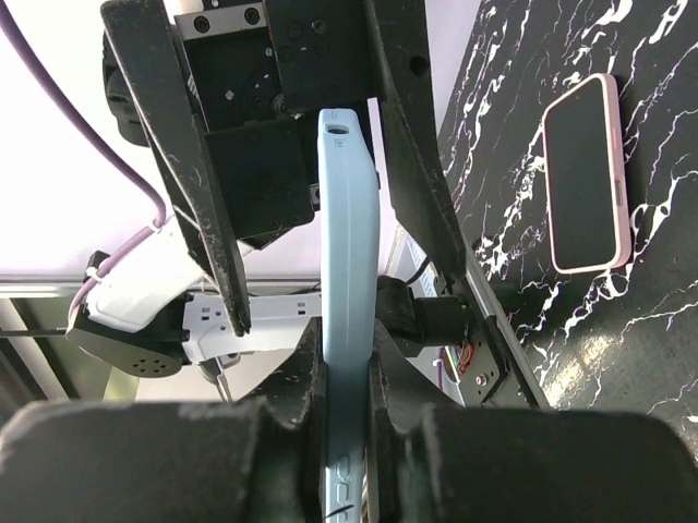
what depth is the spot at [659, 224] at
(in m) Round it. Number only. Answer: 0.29
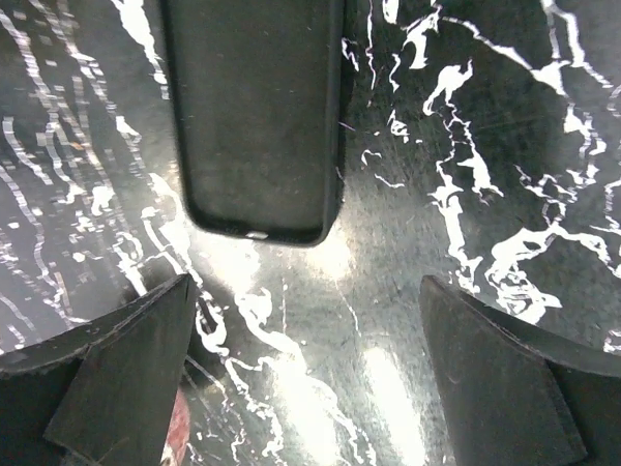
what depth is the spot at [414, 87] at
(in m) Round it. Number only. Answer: 0.16
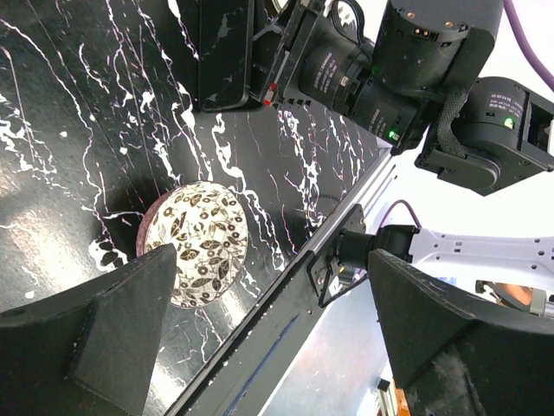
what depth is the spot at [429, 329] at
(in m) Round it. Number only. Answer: 0.09
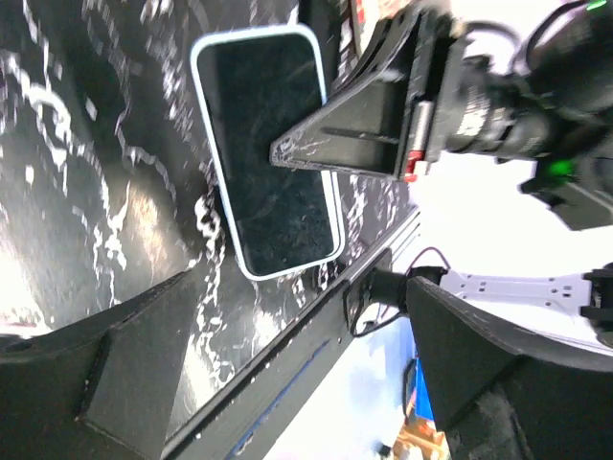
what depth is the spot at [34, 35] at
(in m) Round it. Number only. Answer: 0.22
